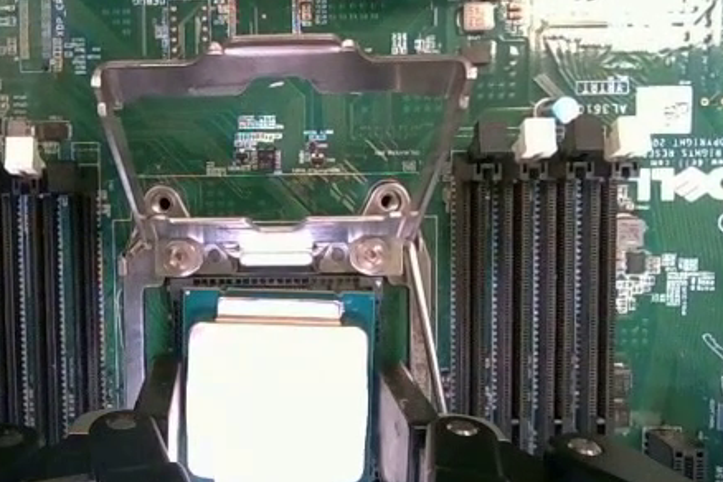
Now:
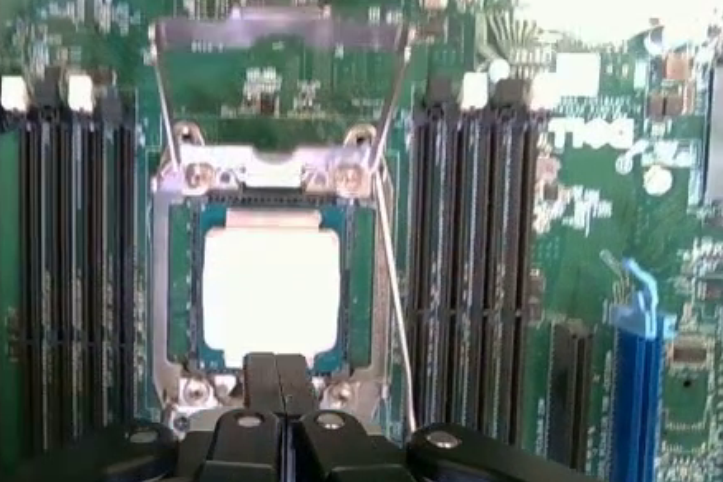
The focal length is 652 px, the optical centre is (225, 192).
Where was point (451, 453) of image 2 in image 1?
on the gripper
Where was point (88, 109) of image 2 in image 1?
[33, 174]
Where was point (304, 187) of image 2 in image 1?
[317, 265]
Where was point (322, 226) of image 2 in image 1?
[344, 319]
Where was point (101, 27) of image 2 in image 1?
[51, 66]
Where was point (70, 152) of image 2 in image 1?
[14, 226]
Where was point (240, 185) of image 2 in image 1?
[233, 264]
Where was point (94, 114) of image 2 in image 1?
[42, 181]
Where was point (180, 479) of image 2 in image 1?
on the gripper
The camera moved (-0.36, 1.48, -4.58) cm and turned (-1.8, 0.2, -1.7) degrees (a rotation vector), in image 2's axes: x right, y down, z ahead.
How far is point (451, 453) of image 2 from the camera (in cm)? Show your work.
Match in image 1: it moves with the camera, so can't triangulate
Depth by eye ≈ 9.8 cm
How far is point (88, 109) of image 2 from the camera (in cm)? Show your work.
Match in image 1: (33, 174)
Lens distortion: small
With the camera's turn undone = (33, 174) rotated by (1.8, -0.2, 1.7) degrees = (31, 148)
Parallax in x = 31 - 88 = -57 px
Pixels from centre = 31 - 225 = -194 px
Depth = (focal length · move right - pixels from centre · move ahead) / parallax = (652 · (-0.36) - (-194) · (-4.58)) / (-57) = (-234.72 - 888.52) / (-57) = -1123.24 / (-57) = 19.7 cm
